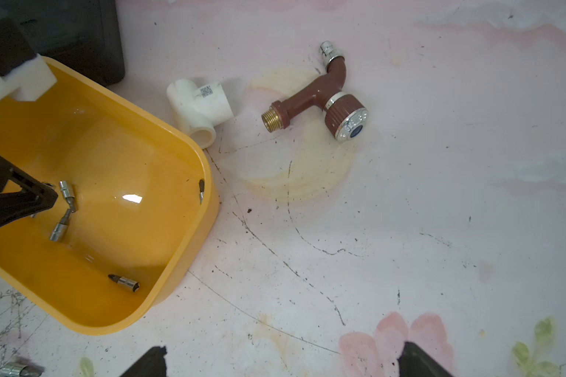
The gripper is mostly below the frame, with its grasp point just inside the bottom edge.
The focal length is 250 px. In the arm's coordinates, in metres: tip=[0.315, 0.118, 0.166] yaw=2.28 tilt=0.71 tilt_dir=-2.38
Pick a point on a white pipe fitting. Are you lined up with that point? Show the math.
White pipe fitting: at (200, 105)
Going straight down, the gripper lands at: (287, 313)
Error right in the picture ~ -0.086 m
Error up in the picture ~ 0.185 m
Picture right, in the arm's axes = (cos(yaw), sin(yaw)) = (cos(2.28), sin(2.28)) = (-0.651, 0.759)
Picture up, in the arm's axes = (-sin(yaw), cos(yaw)) = (-0.759, -0.651)
Move = error right * picture right + error up * picture up = -0.086 * (-0.651, 0.759) + 0.185 * (-0.759, -0.651) = (-0.084, -0.186) m
Target = tip + move = (0.315, 0.118) + (-0.084, -0.186) = (0.231, -0.068) m
Distance to move = sqrt((-0.084)**2 + (-0.186)**2) = 0.204 m
Lined up (within 0.02 m)? 0.204 >= 0.02, so no
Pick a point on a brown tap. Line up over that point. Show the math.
Brown tap: at (346, 113)
Going straight down, the gripper lands at: (287, 313)
Error right in the picture ~ 0.056 m
Error up in the picture ~ 0.173 m
Picture right, in the arm's axes = (cos(yaw), sin(yaw)) = (cos(2.28), sin(2.28)) = (-0.651, 0.759)
Picture up, in the arm's axes = (-sin(yaw), cos(yaw)) = (-0.759, -0.651)
Move = error right * picture right + error up * picture up = 0.056 * (-0.651, 0.759) + 0.173 * (-0.759, -0.651) = (-0.168, -0.070) m
Target = tip + move = (0.315, 0.118) + (-0.168, -0.070) = (0.147, 0.048) m
Distance to move = sqrt((-0.168)**2 + (-0.070)**2) = 0.182 m
Lined up before moving (within 0.02 m)? 0.182 >= 0.02, so no
